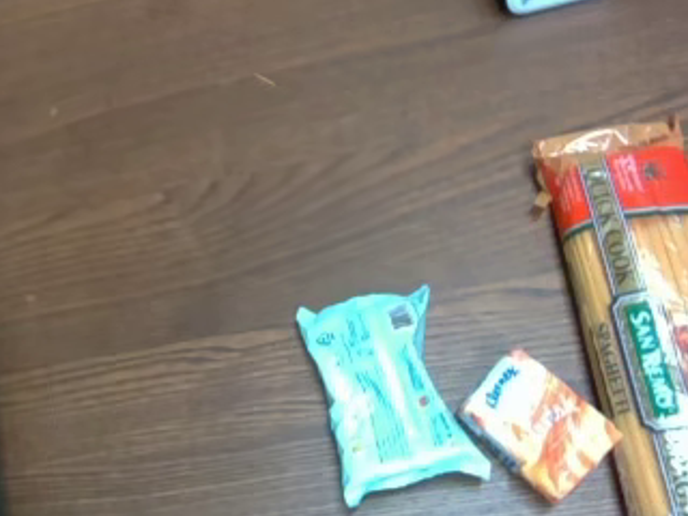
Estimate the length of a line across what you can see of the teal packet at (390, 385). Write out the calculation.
Physical size ≈ 11.7 cm
Endpoints: (367, 297), (416, 480)
Apparent size = √((416 − 367)² + (480 − 297)²) = 189 px
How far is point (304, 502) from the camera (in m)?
0.417
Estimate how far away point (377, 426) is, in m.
0.400
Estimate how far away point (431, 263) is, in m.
0.461
